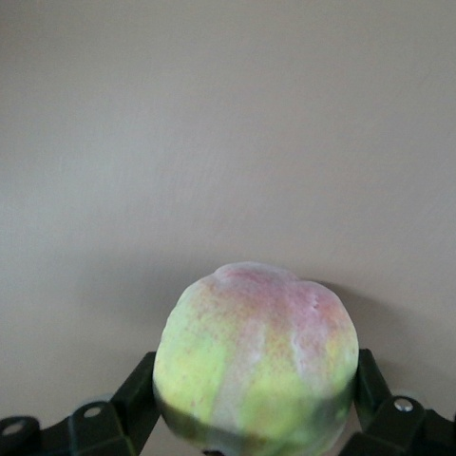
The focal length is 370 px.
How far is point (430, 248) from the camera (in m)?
0.178
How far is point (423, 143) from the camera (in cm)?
18.3
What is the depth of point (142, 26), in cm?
23.7
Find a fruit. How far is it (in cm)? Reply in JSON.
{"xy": [256, 360], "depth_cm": 11.7}
